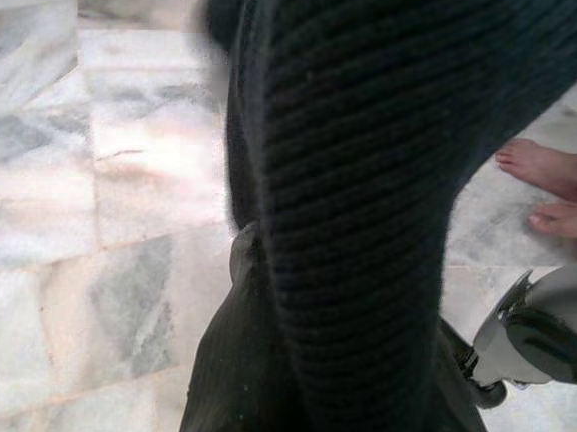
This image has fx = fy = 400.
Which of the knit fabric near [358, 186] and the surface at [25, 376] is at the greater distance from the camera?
The surface at [25, 376].
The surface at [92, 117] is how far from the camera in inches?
About 32.6in.
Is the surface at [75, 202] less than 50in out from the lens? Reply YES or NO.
YES.
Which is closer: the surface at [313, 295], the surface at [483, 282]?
The surface at [313, 295].
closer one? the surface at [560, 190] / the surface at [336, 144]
The surface at [336, 144].
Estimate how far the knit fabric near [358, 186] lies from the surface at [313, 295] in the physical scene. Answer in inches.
About 0.8in.
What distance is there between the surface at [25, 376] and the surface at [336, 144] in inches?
About 30.5in.
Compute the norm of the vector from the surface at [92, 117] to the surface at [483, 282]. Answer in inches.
About 33.1in.
